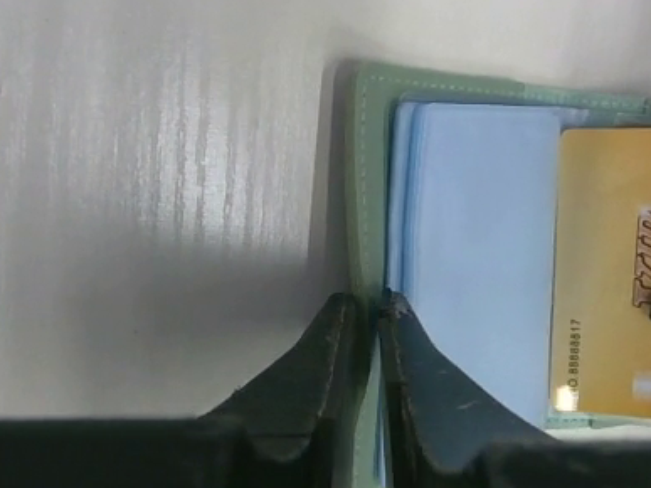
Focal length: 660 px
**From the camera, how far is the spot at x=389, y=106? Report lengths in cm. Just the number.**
14.4

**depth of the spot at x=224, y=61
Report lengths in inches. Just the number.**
4.9

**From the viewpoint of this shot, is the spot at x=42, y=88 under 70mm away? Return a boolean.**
False

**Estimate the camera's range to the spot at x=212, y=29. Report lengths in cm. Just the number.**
12.2

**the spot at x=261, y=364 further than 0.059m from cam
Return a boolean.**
True

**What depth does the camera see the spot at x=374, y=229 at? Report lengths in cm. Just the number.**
14.6

